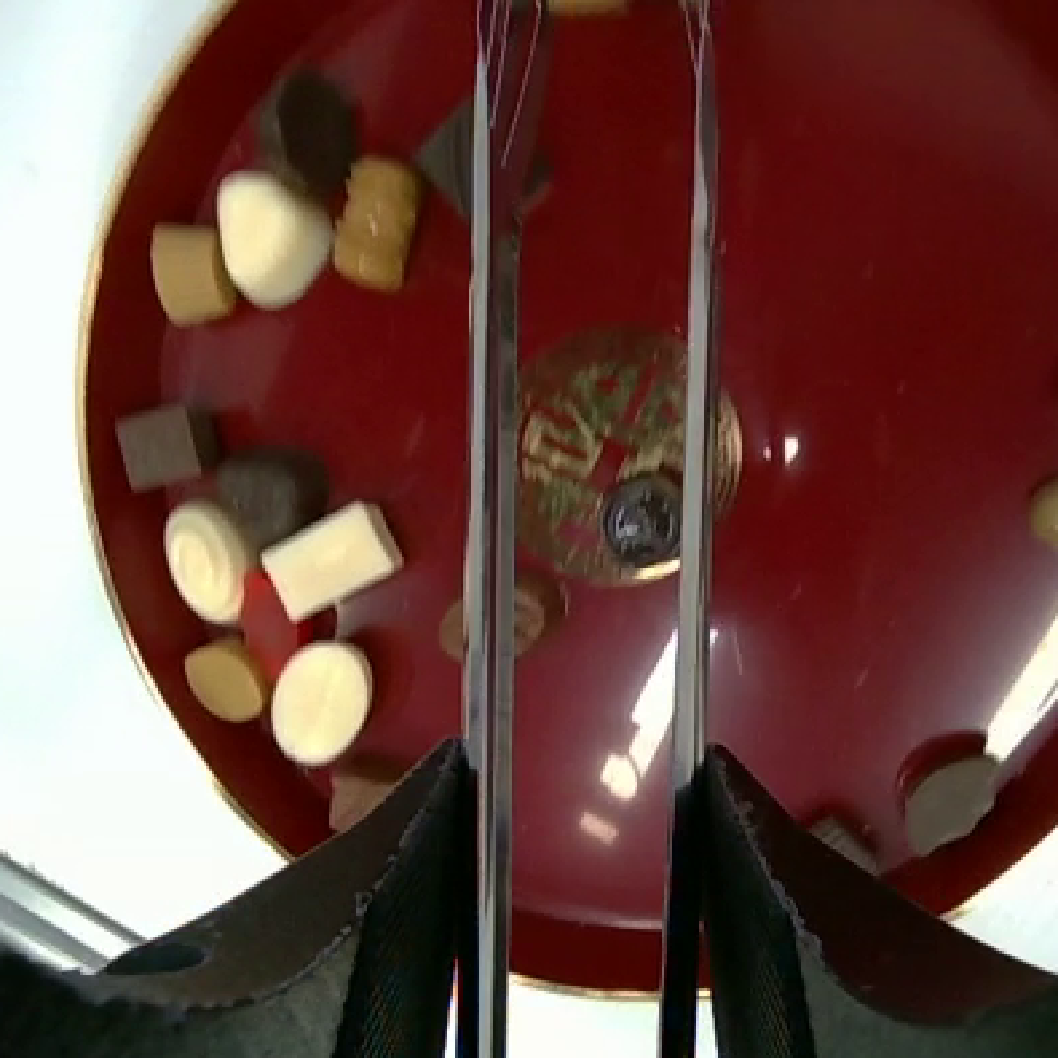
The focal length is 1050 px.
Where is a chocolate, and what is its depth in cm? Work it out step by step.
Position in the image: (172, 443)
Edge pixels: (123, 457), (216, 432)
Size in pixels = sqrt((216 - 123)^2 + (457 - 432)^2) = 96 px
True size: about 2.7 cm
Depth = focal length * true size / size in pixels = 1050 * 2.7 / 96 = 29.5 cm
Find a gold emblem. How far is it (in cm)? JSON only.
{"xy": [606, 395], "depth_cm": 28.5}
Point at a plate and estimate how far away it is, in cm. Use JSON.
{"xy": [962, 199], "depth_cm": 25.7}
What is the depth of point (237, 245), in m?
0.284
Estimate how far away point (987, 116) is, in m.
0.252
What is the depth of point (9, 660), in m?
0.349
